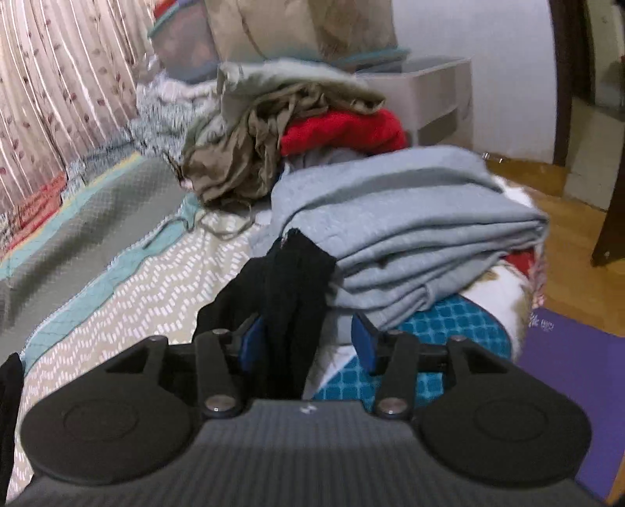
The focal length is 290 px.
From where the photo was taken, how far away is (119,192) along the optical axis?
21.40 inches

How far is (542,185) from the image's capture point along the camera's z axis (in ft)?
3.295

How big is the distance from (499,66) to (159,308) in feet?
4.533

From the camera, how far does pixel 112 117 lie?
103.7 cm

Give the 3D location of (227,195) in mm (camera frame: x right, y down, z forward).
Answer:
(-113, -79, 405)

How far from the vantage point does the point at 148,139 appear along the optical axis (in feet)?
2.444

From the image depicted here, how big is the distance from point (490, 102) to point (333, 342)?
1.326 metres

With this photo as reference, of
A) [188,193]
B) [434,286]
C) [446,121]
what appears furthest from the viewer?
[446,121]

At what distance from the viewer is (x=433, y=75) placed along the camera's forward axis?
517 mm

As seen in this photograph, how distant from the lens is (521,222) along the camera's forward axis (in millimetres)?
199

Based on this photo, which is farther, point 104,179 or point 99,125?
point 99,125

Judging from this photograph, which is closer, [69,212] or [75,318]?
[75,318]

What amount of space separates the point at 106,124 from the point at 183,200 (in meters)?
1.055

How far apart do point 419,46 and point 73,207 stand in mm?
1413

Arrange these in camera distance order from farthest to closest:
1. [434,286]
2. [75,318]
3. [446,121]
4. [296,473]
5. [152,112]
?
[152,112], [446,121], [75,318], [434,286], [296,473]

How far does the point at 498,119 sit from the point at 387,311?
1306mm

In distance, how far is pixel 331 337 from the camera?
0.200m

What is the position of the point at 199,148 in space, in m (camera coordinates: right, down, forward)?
(-0.152, -0.144, 0.376)

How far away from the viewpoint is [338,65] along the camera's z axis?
59.8 cm

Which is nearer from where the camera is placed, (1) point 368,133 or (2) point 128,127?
(1) point 368,133

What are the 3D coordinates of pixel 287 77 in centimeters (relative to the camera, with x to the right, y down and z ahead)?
(-2.5, -22.9, 33.7)

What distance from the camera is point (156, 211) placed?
489 millimetres

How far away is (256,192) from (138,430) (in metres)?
0.353
